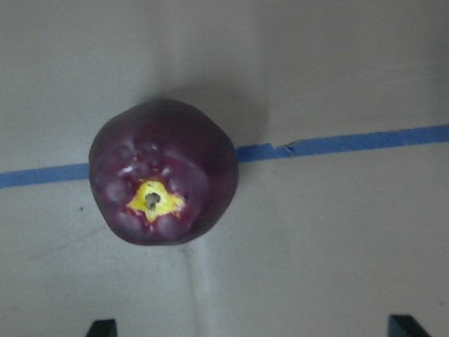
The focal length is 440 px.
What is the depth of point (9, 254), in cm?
29.3
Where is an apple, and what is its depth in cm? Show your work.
Pixel: (162, 161)
Endpoints: (97, 205), (229, 139)
Apparent size = sqrt((229 - 97)^2 + (205 - 139)^2) = 148 px
Actual size ≈ 7.1 cm
Distance from the camera = focal length * actual size / apparent size = 440 * 7.1 / 148 = 21.1 cm
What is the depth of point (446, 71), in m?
0.25
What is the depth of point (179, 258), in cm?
28.4
